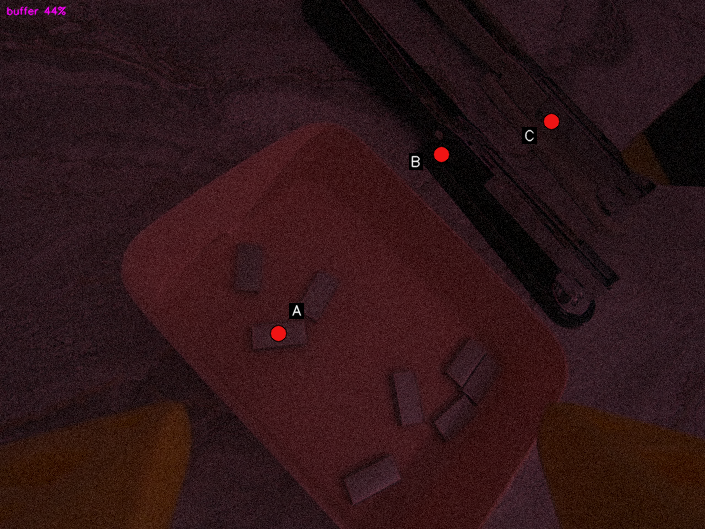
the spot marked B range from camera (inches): 10.9
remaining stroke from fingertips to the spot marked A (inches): 4.3
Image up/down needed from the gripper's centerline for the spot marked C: up
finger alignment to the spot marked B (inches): right by 2.0 / up by 0.6
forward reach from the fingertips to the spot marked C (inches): 10.0
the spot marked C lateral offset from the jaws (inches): right by 5.3
